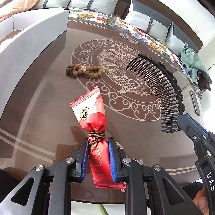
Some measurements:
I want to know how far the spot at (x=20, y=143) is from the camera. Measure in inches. Approximately 4.8 in.
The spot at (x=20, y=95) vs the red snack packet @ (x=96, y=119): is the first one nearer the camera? no
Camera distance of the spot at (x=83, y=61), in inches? It's 9.8 in away.
